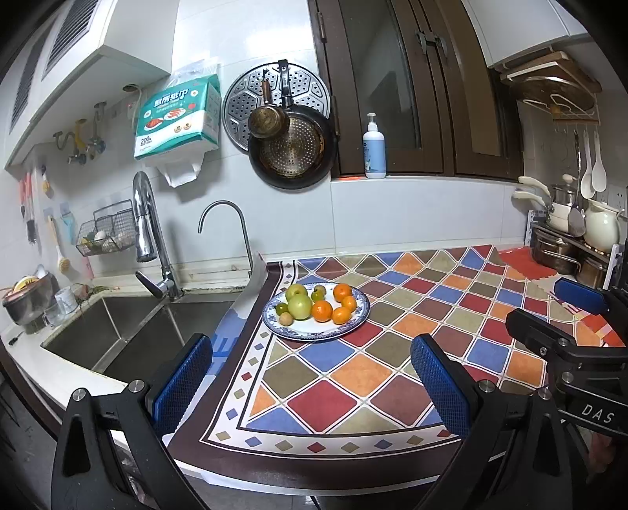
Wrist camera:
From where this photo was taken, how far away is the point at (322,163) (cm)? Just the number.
56.3
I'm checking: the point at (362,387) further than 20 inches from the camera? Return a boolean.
false
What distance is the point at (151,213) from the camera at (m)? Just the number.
0.548
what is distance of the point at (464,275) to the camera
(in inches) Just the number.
21.9
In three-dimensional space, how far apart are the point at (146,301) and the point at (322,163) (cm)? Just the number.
68.2
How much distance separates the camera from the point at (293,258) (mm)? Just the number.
678
